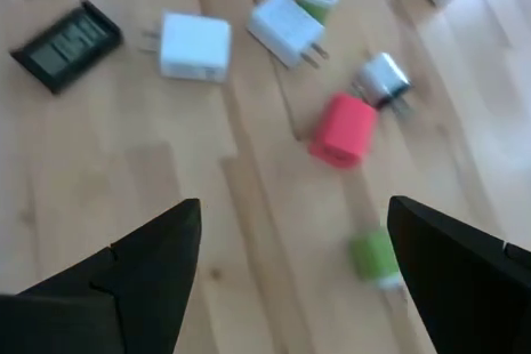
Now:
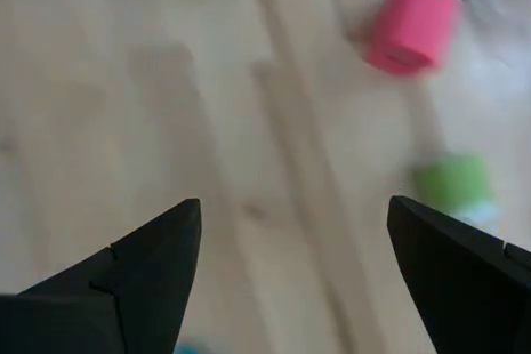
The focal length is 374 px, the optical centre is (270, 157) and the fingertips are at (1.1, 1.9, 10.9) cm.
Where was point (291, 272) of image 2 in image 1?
[247, 328]
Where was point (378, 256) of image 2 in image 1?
[320, 315]
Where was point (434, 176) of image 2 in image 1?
[367, 247]
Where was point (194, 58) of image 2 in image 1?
[175, 154]
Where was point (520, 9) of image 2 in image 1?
[426, 118]
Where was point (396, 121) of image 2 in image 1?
[337, 203]
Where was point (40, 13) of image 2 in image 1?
[66, 121]
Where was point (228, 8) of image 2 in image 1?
[203, 117]
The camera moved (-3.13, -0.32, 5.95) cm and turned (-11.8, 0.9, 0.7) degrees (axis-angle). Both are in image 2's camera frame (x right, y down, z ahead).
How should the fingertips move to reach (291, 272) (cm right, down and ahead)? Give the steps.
Same point in image 1: (247, 328)
Lens distortion: small
Without the rotation = (247, 328) rotated by (11.8, -0.9, -0.7) degrees = (244, 242)
Shift in x = 244 - 291 = -47 px
Pixels from centre = 244 - 270 = -26 px
Depth = (focal length × move right - pixels from centre × move ahead) / shift = (374 × (-3.13) - (-26) × 5.95) / (-47) = (-1170.62 - (-154.7)) / (-47) = -1015.92 / (-47) = 21.6 cm
Right of the camera = (x - centre x) × depth / focal length = (291 - 270) × 21.6 / 374 = 1.2 cm
Down from the camera = (y - centre y) × depth / focal length = (272 - 157) × 21.6 / 374 = 6.6 cm
From the fingertips = (right, down, depth) - fingertips = (1.2, 6.6, 21.6) - (1.1, 1.9, 10.9) = (0.1, 4.7, 10.7) cm
Would the fingertips close on that exact spot? no
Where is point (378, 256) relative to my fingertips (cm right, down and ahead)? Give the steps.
Same point in image 1: (320, 315)
Lens distortion: small
Without the rotation = (320, 315) rotated by (11.8, -0.9, -0.7) degrees = (312, 230)
Shift in x = 312 - 378 = -66 px
Pixels from centre = 312 - 270 = 42 px
Depth = (focal length × move right - pixels from centre × move ahead) / shift = (374 × (-3.13) - 42 × 5.95) / (-66) = (-1170.62 - 249.9) / (-66) = -1420.52 / (-66) = 21.5 cm
Right of the camera = (x - centre x) × depth / focal length = (378 - 270) × 21.5 / 374 = 6.2 cm
Down from the camera = (y - centre y) × depth / focal length = (256 - 157) × 21.5 / 374 = 5.7 cm
From the fingertips = (right, down, depth) - fingertips = (6.2, 5.7, 21.5) - (1.1, 1.9, 10.9) = (5.1, 3.8, 10.6) cm
Would the fingertips close on that exact spot? no
